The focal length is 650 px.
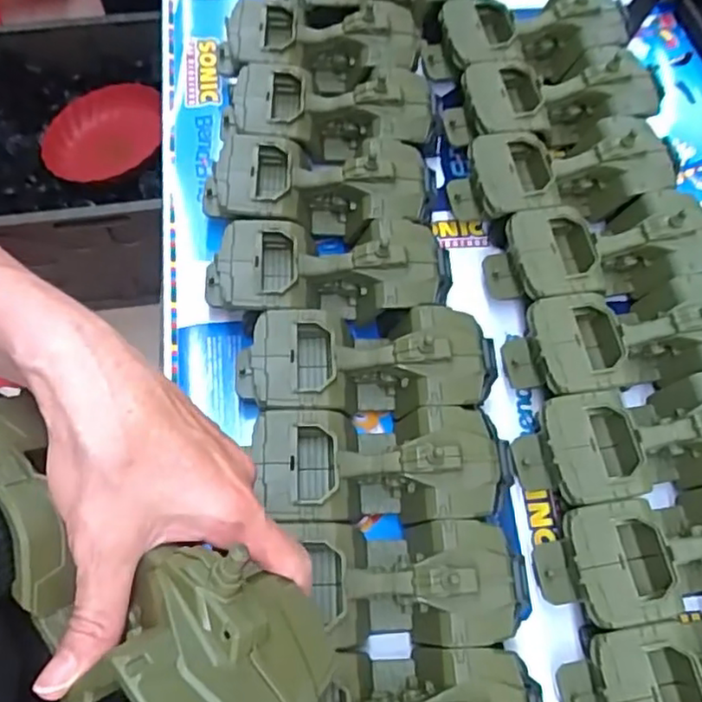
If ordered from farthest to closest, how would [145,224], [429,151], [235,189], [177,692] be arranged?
1. [145,224]
2. [429,151]
3. [235,189]
4. [177,692]

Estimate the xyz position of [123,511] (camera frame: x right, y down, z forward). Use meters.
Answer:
(-0.080, 0.056, 0.223)

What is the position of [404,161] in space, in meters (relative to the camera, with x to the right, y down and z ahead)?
(0.044, -0.158, 0.544)

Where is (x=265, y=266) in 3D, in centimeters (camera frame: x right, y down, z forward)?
(-7.0, -6.9, 52.5)

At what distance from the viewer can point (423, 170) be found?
546 millimetres

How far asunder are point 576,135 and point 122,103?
2.985 ft

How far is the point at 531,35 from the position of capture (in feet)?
2.038

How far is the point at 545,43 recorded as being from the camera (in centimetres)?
62.8

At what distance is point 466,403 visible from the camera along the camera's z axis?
1.563 feet

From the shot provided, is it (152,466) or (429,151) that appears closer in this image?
(152,466)

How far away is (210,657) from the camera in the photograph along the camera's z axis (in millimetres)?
210

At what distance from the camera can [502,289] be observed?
0.551m

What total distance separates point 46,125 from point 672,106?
1.037 m

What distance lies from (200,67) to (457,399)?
16.96 inches

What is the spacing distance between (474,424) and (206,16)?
1.685 ft

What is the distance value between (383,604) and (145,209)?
0.775 meters

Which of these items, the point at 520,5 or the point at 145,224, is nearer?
the point at 520,5

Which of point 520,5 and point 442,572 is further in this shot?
point 520,5

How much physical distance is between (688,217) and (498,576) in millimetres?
322

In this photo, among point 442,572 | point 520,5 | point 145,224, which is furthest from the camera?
point 145,224

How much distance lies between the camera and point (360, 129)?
1.895 ft

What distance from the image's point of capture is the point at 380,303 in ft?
1.634

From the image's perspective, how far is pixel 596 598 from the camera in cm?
43.1
